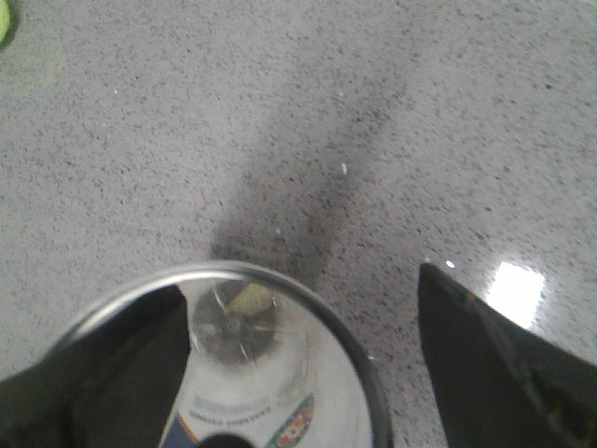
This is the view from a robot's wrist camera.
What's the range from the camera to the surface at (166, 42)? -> Roughly 358 mm.
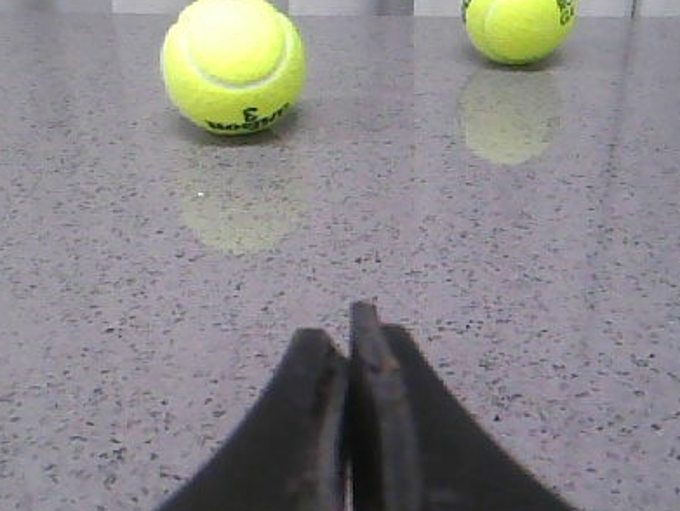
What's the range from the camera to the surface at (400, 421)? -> Roughly 93 mm.
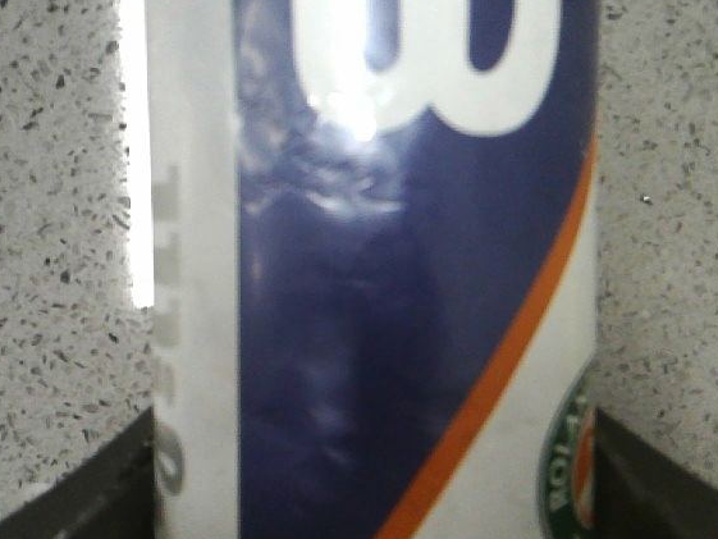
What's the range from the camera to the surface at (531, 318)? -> Roughly 67 mm.
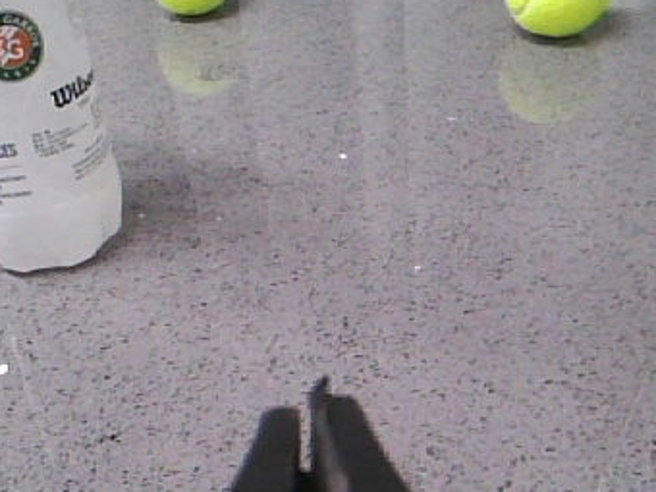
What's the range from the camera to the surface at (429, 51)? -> Roughly 632 mm.
